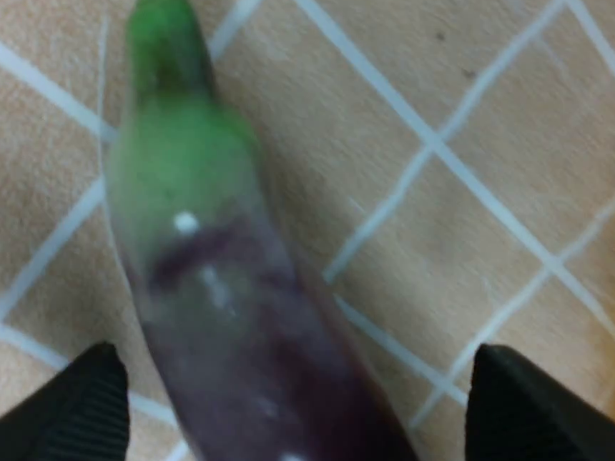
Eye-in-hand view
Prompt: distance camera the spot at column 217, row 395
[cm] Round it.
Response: 10 cm.

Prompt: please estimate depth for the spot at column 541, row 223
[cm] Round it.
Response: 16 cm.

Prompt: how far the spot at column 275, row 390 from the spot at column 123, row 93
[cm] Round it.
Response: 6 cm.

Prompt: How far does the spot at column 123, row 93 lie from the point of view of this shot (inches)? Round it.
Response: 4 in.

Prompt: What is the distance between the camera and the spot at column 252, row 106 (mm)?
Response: 119 mm.

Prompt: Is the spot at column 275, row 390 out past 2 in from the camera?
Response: Yes.

